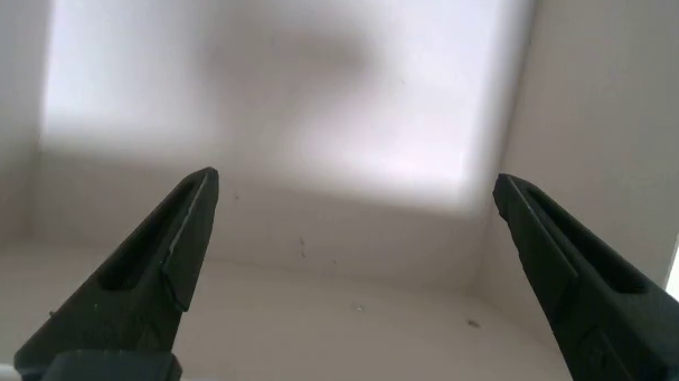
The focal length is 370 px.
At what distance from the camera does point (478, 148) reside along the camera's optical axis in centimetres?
25.0

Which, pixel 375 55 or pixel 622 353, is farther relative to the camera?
pixel 375 55

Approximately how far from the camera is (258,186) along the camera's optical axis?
0.798 ft

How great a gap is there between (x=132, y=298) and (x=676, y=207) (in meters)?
0.181

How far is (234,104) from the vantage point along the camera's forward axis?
0.747 feet

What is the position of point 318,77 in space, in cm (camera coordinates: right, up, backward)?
(-1.4, 7.1, -23.0)

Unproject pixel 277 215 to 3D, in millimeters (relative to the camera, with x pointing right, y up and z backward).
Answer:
(-42, -17, -249)

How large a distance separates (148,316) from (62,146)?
20.9 cm

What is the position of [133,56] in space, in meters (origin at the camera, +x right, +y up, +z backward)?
(-0.124, 0.081, -0.216)

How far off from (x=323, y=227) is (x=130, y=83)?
0.498ft

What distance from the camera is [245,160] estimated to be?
0.238m

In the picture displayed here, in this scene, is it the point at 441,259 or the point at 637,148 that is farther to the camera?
the point at 441,259

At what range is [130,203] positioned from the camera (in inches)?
9.28

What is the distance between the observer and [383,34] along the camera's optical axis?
230 millimetres

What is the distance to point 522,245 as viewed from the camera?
0.354ft

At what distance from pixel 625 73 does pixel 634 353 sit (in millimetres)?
151

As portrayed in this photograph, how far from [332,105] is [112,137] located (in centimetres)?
14.0

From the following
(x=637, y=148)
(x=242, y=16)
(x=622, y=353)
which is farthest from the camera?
(x=242, y=16)

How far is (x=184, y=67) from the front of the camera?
21.9cm

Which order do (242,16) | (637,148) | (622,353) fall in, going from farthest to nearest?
(242,16), (637,148), (622,353)

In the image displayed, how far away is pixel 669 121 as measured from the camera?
14.7 centimetres

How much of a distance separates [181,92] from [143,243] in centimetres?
16.4

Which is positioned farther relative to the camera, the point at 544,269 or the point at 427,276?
the point at 427,276
